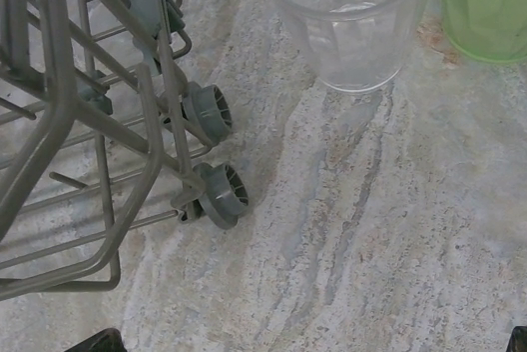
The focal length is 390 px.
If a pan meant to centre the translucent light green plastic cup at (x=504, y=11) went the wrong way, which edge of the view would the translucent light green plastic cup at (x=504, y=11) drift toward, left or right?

right

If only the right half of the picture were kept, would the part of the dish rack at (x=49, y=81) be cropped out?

yes

